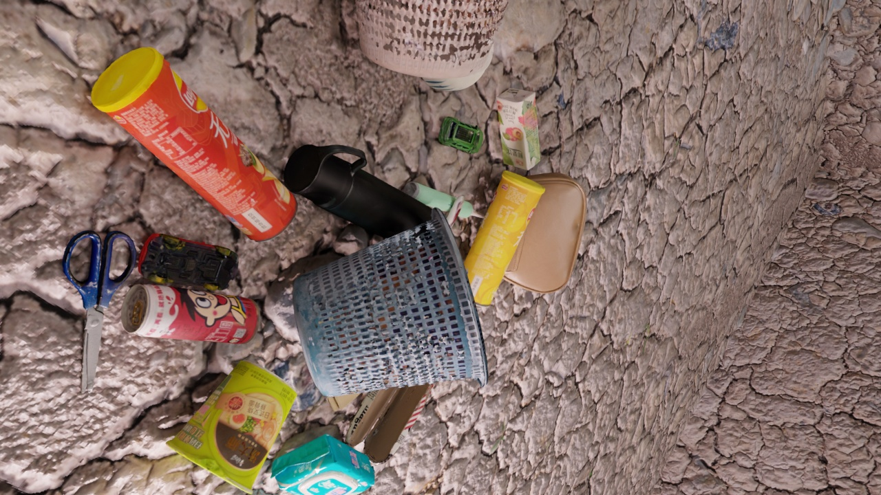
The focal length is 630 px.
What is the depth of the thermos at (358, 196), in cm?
79.8
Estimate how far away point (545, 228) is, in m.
1.032
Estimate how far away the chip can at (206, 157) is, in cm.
61.7
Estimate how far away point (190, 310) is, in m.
0.642
